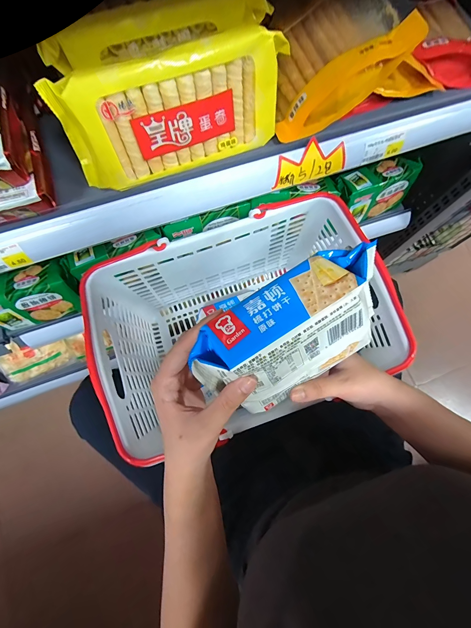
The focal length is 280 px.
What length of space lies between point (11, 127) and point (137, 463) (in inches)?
15.30

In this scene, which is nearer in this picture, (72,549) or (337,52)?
(337,52)

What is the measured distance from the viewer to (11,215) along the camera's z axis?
302 millimetres

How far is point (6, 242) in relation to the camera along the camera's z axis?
1.042 feet

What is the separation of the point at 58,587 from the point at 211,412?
1585 mm

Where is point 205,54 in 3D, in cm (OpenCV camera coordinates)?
(-2.7, -23.4, 25.6)

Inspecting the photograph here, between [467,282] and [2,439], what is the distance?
6.521ft

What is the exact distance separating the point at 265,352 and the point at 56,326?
0.587 meters

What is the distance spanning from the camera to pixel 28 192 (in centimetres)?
27.9

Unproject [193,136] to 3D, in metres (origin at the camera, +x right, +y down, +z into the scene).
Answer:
(-0.045, -0.190, 0.305)

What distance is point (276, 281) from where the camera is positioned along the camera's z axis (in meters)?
0.217

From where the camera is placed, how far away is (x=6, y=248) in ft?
1.054

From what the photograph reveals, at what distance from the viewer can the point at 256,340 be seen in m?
0.199

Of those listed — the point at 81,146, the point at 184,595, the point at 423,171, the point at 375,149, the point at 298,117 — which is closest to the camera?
the point at 184,595

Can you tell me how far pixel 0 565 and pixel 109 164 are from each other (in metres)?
1.415

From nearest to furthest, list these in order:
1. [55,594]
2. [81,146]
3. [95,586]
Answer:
[81,146] < [55,594] < [95,586]

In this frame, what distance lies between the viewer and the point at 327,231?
0.512m

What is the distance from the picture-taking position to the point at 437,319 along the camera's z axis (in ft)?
3.874

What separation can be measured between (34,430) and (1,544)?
0.388m

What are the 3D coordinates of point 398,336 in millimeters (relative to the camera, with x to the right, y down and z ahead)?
(239, 33, 419)

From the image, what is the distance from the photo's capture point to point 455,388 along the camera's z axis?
3.603 feet

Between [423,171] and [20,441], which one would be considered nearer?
[423,171]

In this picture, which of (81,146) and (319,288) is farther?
(81,146)
